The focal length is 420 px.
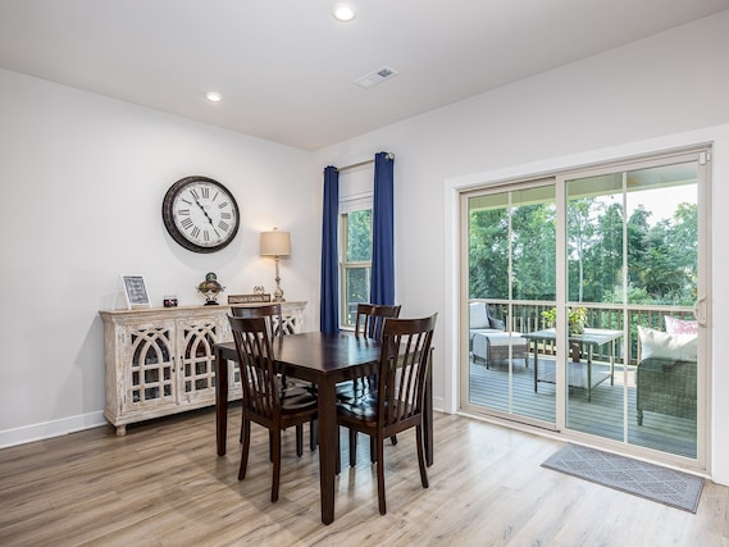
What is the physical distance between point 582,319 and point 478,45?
2080 millimetres

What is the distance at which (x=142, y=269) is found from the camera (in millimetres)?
3854

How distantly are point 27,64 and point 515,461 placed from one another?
4464mm

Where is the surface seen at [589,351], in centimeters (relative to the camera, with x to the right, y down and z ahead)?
(167, 58, 303)

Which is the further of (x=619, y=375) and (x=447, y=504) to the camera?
(x=619, y=375)

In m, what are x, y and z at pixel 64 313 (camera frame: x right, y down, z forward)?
(-2.42, 0.32, 3.45)

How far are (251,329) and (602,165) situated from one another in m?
2.62

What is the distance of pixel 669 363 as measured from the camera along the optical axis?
268cm

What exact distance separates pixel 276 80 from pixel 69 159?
71.6 inches

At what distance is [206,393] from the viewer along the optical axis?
3.80 meters

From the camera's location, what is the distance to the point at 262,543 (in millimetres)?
1970

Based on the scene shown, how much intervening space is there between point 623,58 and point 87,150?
13.7 feet

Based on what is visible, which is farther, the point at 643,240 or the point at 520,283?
the point at 520,283

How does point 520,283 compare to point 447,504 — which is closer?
point 447,504

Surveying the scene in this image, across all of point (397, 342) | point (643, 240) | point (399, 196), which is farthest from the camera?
point (399, 196)

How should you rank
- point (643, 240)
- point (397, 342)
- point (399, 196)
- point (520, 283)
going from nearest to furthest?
point (397, 342) < point (643, 240) < point (520, 283) < point (399, 196)

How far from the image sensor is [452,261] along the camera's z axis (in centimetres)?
374

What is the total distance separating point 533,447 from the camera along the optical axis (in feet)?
9.70

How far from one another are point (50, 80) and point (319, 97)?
210 cm

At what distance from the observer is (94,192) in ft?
11.8

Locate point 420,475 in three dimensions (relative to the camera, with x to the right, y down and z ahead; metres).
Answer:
(0.34, 1.21, 2.48)

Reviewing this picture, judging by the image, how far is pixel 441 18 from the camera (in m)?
2.50

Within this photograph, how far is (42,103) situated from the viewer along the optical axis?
3.37m
